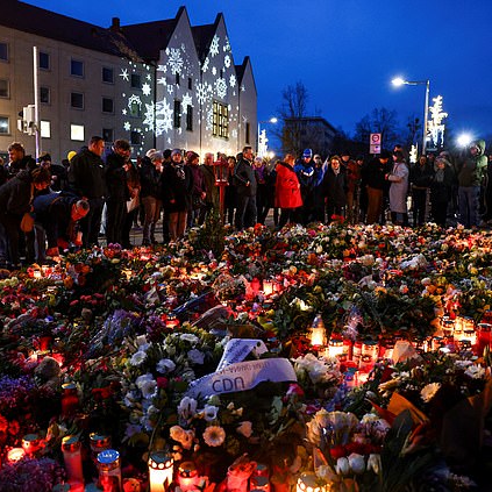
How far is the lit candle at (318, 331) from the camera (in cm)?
445.7
